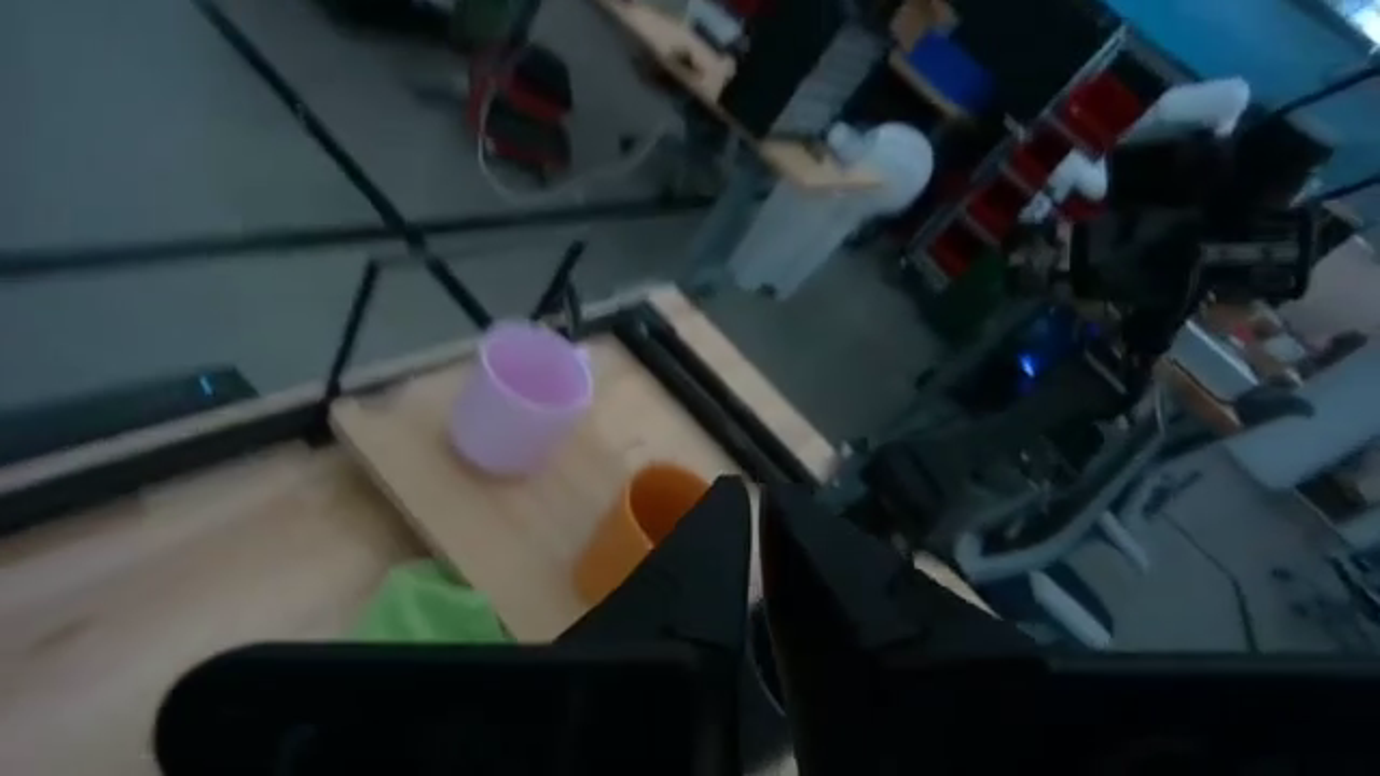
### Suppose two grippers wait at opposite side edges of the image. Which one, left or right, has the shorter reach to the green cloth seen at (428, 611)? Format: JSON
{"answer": "left"}

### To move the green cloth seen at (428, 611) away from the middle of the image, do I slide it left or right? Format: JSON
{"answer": "left"}

